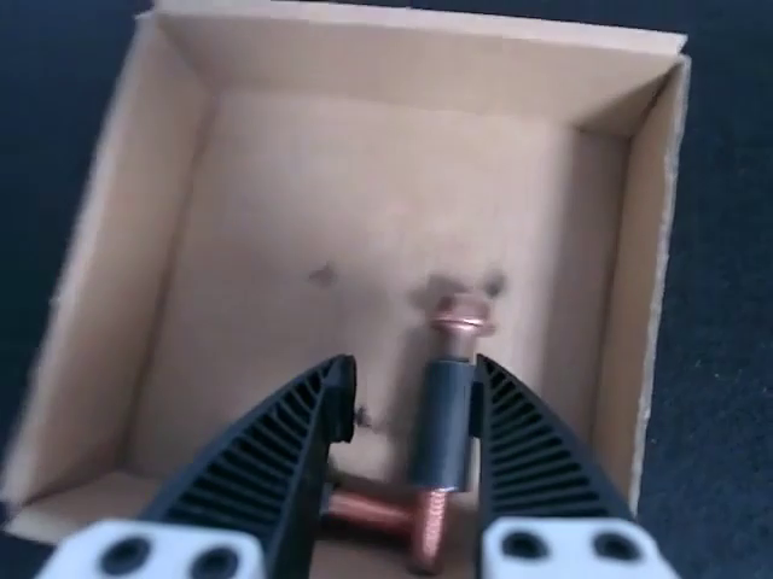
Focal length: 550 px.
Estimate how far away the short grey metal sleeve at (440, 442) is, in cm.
15.2
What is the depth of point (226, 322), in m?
0.189
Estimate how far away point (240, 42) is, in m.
0.172
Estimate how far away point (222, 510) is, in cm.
8.4
